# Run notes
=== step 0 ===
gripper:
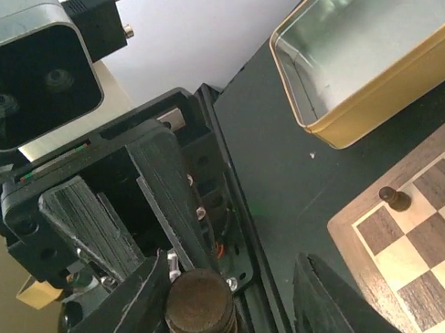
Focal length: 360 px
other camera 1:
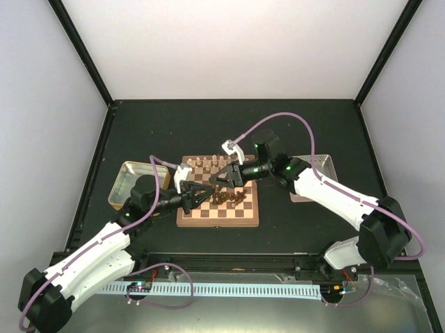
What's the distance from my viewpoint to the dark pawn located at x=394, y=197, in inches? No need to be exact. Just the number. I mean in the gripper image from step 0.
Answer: 11
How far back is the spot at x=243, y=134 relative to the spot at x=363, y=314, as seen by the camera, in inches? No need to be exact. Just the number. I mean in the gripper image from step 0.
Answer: 19
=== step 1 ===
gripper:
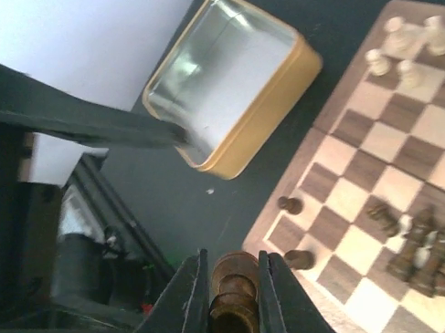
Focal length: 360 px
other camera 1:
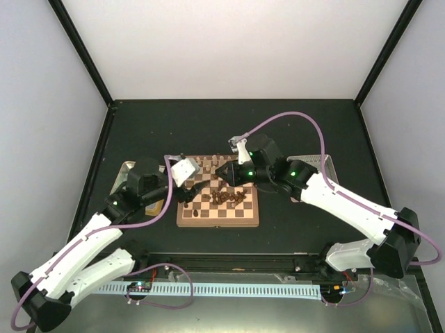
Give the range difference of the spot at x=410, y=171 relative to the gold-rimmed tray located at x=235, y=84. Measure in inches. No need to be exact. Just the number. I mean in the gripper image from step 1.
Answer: -7
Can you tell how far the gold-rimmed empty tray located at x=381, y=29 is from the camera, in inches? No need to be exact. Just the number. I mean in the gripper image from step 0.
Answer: 16
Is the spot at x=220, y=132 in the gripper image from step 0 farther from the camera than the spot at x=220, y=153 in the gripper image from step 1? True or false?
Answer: true
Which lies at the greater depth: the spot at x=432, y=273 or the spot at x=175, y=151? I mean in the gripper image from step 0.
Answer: spot at x=432, y=273
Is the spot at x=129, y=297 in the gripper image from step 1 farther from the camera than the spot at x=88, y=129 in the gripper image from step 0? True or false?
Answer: true
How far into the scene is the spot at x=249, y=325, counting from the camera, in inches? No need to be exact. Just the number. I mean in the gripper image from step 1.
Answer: 3
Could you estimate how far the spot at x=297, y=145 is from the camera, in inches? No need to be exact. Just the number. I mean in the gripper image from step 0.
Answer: 17
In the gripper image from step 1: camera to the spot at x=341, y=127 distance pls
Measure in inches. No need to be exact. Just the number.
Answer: 13
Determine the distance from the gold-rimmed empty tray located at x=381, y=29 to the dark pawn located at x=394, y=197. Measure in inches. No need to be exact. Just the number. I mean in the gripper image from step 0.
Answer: 9
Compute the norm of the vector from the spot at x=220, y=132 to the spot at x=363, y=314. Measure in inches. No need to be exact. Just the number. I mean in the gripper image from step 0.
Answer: 21
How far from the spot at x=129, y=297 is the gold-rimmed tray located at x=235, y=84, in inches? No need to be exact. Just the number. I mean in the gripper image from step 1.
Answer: 12
